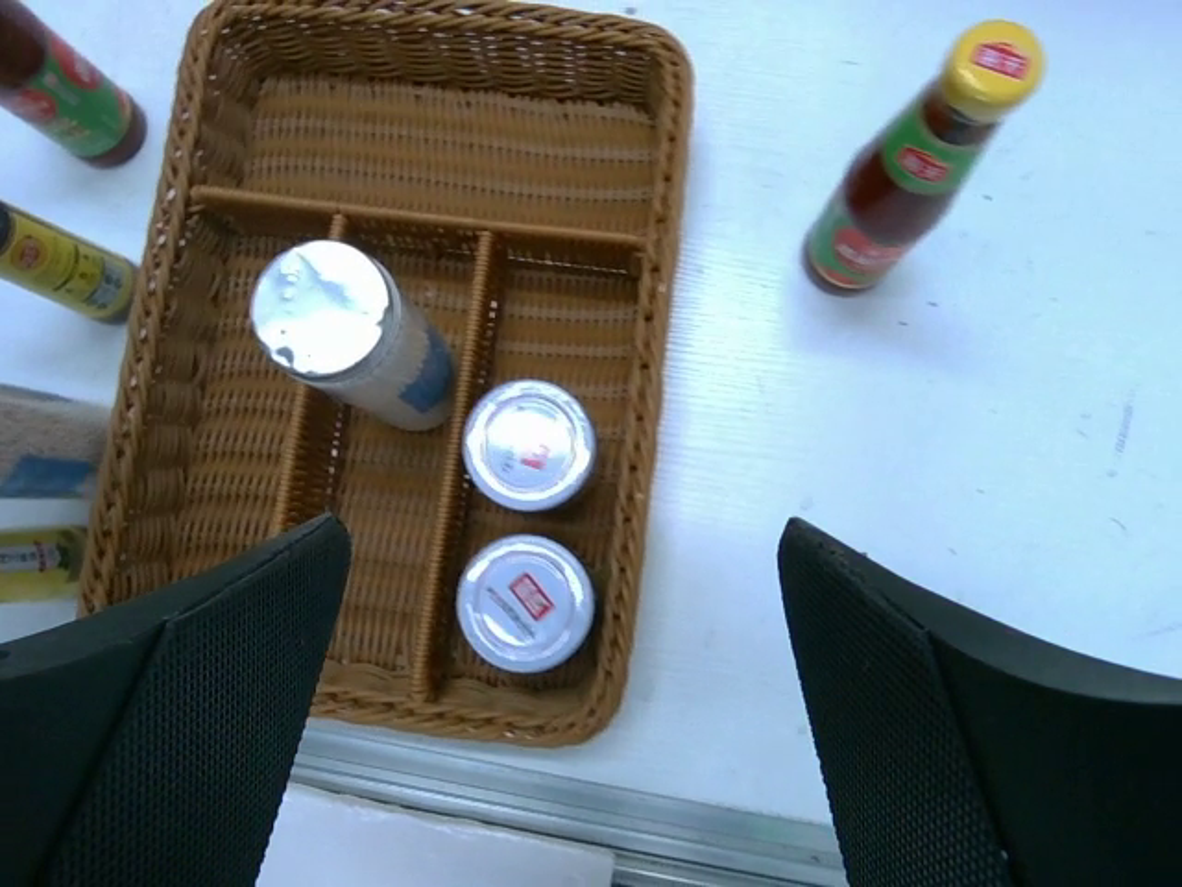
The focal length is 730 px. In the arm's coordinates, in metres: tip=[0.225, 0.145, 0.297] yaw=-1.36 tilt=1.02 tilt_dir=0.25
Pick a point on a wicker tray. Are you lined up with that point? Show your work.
Wicker tray: at (494, 146)
Spot straight below the gripper: (606, 544)
Error right in the image ≈ -0.073 m
Error up in the image ≈ 0.248 m
Image right, in the arm's axes = (cos(yaw), sin(yaw)) = (cos(-1.36), sin(-1.36)) = (0.209, -0.978)
Image up, in the arm's axes = (-sin(yaw), cos(yaw)) = (0.978, 0.209)
Move = error right × image right + error up × image up = -0.073 × (0.209, -0.978) + 0.248 × (0.978, 0.209) = (0.227, 0.123) m
New position = tip + move = (0.225, 0.145) + (0.227, 0.123) = (0.452, 0.268) m
Distance to move = √(0.227² + 0.123²) = 0.258 m
Lined up (within 0.02 m)? 0.258 ≥ 0.02, so no
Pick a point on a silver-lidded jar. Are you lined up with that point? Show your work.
Silver-lidded jar: at (335, 322)
Spot straight below the gripper: (606, 544)
Error right in the image ≈ -0.105 m
Error up in the image ≈ 0.087 m
Image right, in the arm's axes = (cos(yaw), sin(yaw)) = (cos(-1.36), sin(-1.36)) = (0.209, -0.978)
Image up, in the arm's axes = (-sin(yaw), cos(yaw)) = (0.978, 0.209)
Move = error right × image right + error up × image up = -0.105 × (0.209, -0.978) + 0.087 × (0.978, 0.209) = (0.063, 0.121) m
New position = tip + move = (0.225, 0.145) + (0.063, 0.121) = (0.288, 0.266) m
Distance to move = √(0.063² + 0.121²) = 0.136 m
Lined up (within 0.02 m)? 0.136 ≥ 0.02, so no
